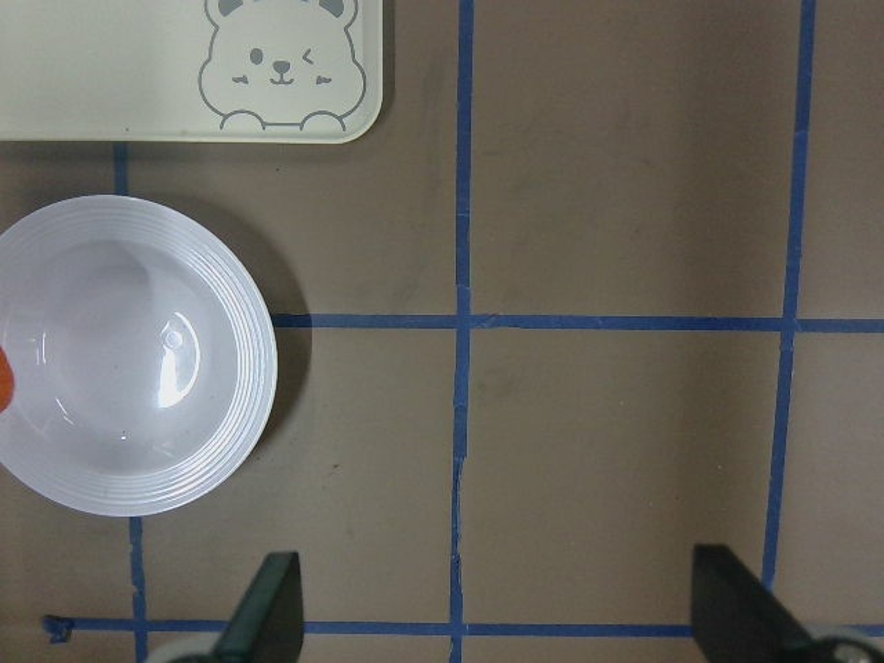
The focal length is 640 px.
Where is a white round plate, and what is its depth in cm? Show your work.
Position in the image: (140, 346)
Opposite edges: (138, 199), (138, 514)
Size in the image = 514 - 199 = 315 px
Physical size ~ 22.0 cm
Depth = focal length * physical size / size in the image = 640 * 22.0 / 315 = 44.7 cm
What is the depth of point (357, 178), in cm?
45.2
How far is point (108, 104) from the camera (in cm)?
44.3
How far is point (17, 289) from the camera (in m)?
0.434
